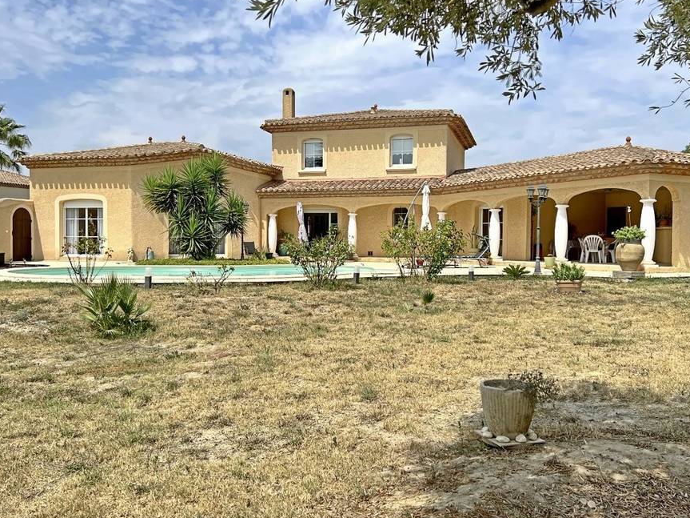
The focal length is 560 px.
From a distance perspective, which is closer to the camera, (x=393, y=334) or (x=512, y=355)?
(x=512, y=355)

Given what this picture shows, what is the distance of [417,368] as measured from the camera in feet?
25.8

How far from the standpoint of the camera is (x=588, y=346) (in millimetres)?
9228

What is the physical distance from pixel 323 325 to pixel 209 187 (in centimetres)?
1258

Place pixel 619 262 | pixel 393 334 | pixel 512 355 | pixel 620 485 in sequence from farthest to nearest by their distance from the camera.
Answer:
pixel 619 262 > pixel 393 334 > pixel 512 355 > pixel 620 485

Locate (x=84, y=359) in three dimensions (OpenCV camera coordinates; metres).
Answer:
(-4.09, 1.58, 8.72)

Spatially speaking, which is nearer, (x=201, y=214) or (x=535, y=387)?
(x=535, y=387)

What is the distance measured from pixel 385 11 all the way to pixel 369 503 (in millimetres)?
3730

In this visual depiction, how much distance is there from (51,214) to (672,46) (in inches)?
989

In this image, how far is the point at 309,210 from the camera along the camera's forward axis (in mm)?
26865

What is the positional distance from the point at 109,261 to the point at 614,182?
1985 cm

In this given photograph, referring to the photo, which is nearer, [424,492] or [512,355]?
[424,492]

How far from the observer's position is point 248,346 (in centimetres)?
935

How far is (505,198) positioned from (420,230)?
27.0ft

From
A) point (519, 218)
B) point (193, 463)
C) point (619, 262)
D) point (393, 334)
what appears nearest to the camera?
point (193, 463)

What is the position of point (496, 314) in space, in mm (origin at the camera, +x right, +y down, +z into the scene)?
(3207, 1163, 11913)

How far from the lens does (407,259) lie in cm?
1640

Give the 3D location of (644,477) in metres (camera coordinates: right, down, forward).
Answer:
(2.16, 1.58, 4.11)

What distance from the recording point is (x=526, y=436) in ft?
16.1

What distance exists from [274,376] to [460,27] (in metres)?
4.86

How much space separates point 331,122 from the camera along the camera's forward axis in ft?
87.3

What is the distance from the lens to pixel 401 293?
1405 centimetres

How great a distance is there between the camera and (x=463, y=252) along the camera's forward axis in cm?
2500
